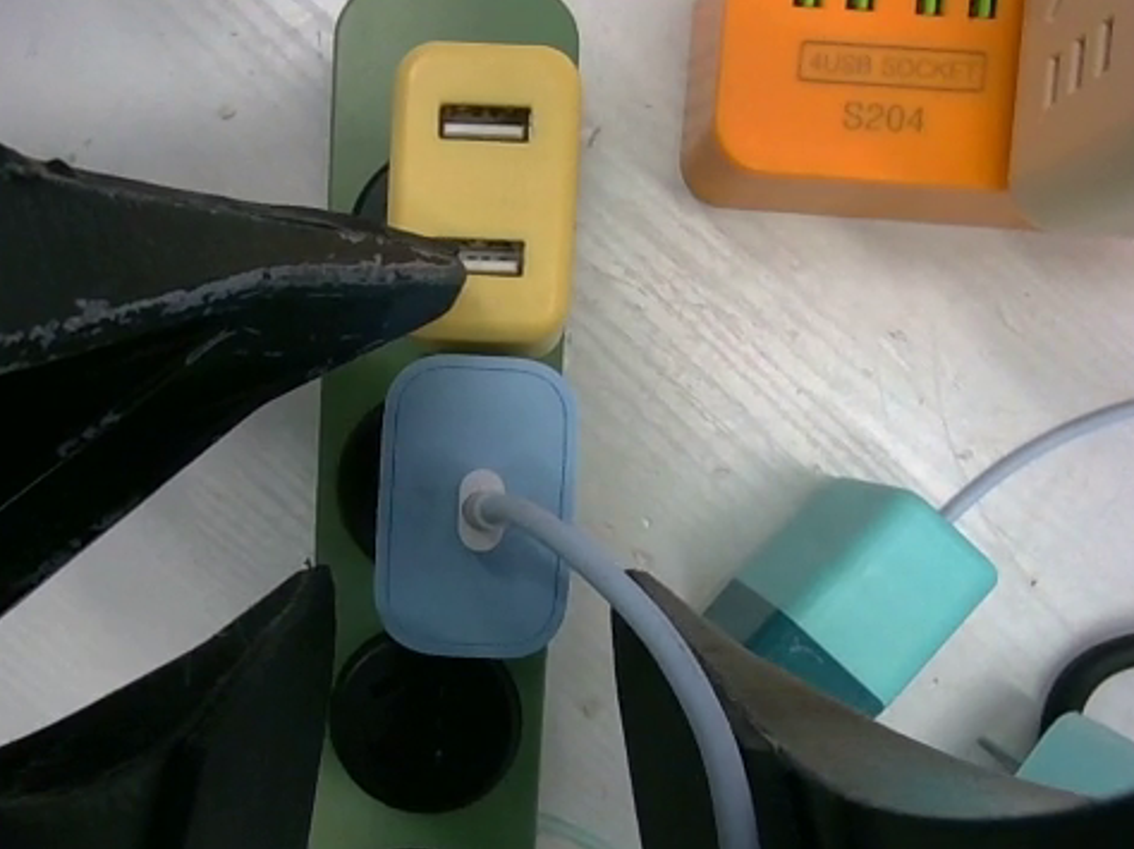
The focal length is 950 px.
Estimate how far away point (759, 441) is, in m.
0.203
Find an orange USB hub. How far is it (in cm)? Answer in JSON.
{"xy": [857, 25], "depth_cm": 16.6}
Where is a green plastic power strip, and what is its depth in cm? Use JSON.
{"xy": [391, 17], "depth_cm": 17.1}
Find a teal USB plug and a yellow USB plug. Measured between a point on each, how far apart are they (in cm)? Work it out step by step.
Teal USB plug: at (869, 579), depth ≈ 16.5 cm
Yellow USB plug: at (486, 113), depth ≈ 12.7 cm
Offset across the image ≈ 9.5 cm
Depth offset = 16.5 - 12.7 = 3.8 cm
Distance = sqrt(offset across the image^2 + depth offset^2) = sqrt(9.5^2 + 3.8^2) = 10.2 cm
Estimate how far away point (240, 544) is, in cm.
20.9
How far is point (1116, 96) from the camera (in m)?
0.133
